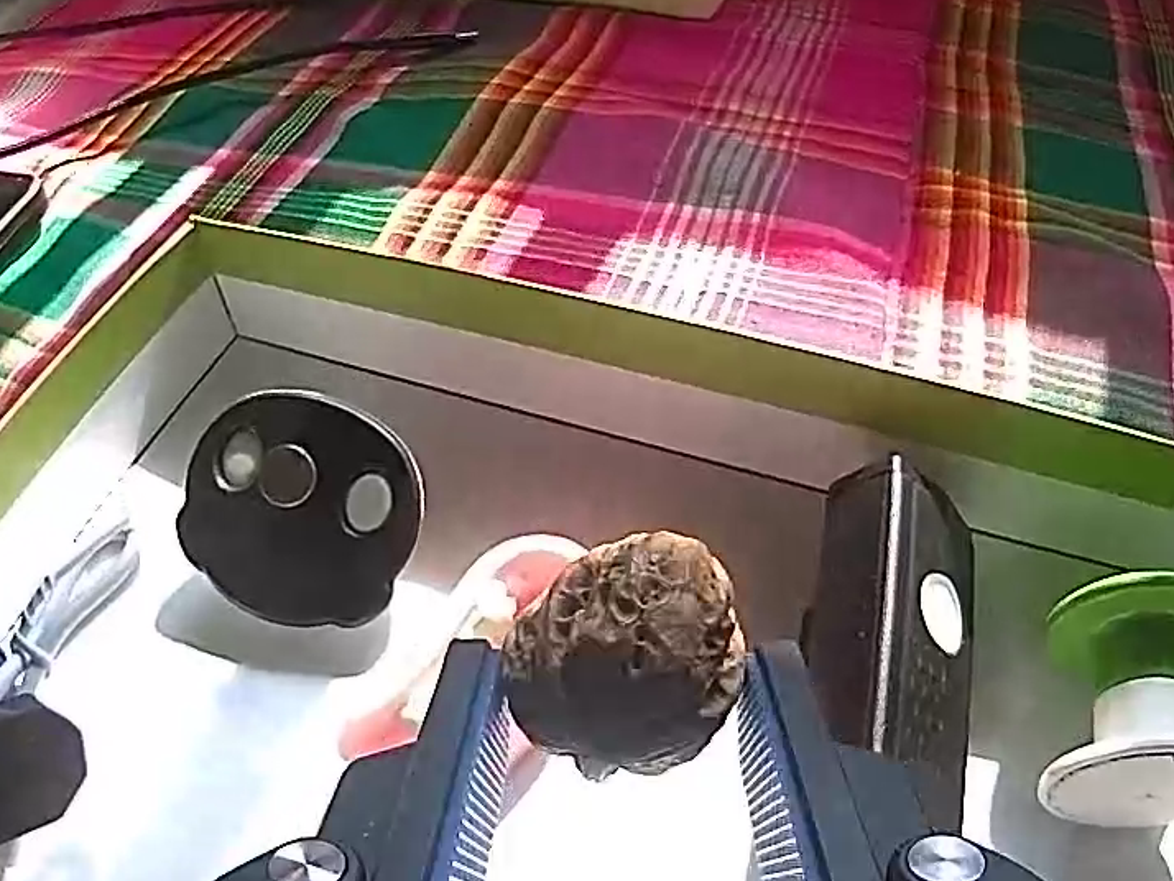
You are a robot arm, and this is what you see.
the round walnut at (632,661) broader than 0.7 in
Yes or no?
yes

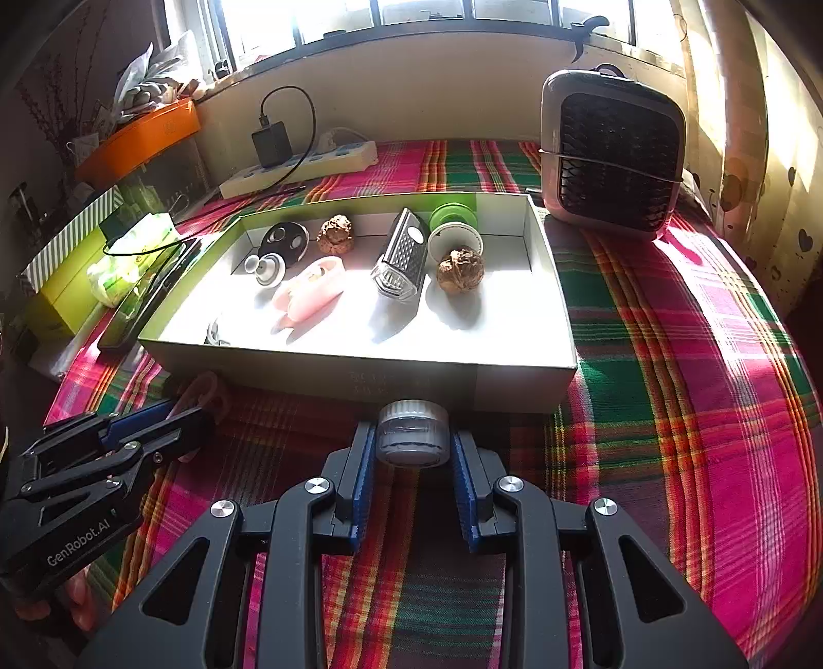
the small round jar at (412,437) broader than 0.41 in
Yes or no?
yes

